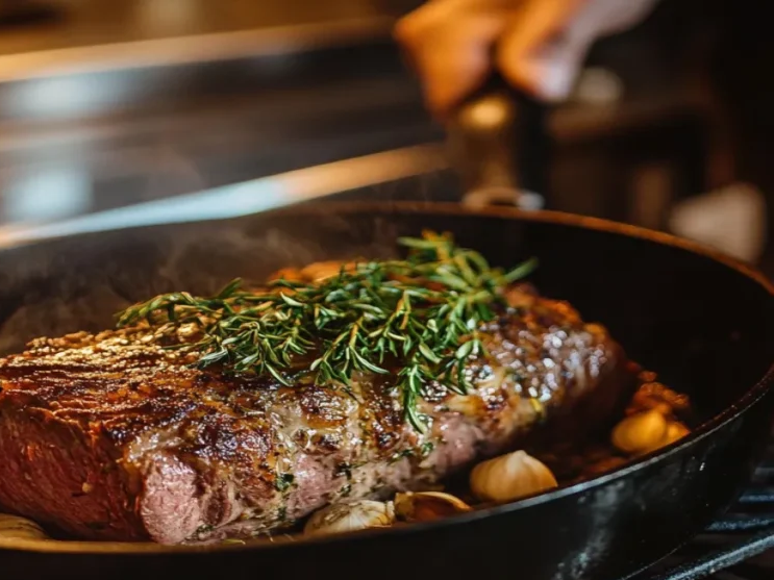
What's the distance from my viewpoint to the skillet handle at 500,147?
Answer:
The camera is 631 mm from the skillet handle at 500,147.
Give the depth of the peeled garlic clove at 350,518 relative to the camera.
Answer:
Somewhere near 471 mm.
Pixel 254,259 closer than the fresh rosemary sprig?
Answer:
Nope
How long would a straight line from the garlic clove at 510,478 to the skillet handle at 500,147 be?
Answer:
I get 174 mm.
